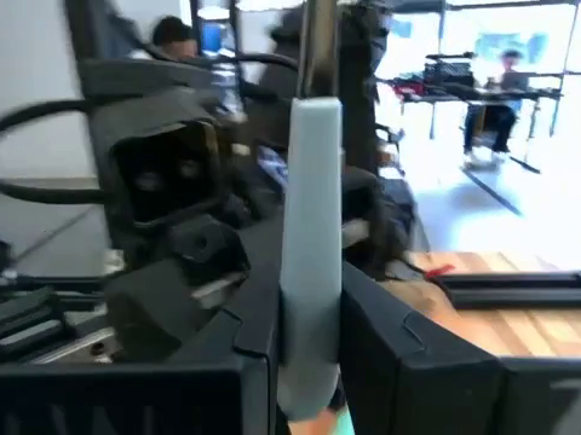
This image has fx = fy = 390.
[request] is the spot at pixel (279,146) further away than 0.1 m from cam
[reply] yes
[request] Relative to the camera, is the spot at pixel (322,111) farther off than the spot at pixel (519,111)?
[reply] no
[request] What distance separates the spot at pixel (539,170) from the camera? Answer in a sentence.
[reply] That's 4.04 m.
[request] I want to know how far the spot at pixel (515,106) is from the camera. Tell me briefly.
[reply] About 4.14 m from the camera.
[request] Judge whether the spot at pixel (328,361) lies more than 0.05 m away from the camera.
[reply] yes
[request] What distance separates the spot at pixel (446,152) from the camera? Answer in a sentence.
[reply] Its depth is about 4.39 m.
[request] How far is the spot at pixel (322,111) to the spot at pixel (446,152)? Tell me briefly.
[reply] Around 4.68 m.
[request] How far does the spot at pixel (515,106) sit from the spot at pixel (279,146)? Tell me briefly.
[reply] roughly 4.61 m
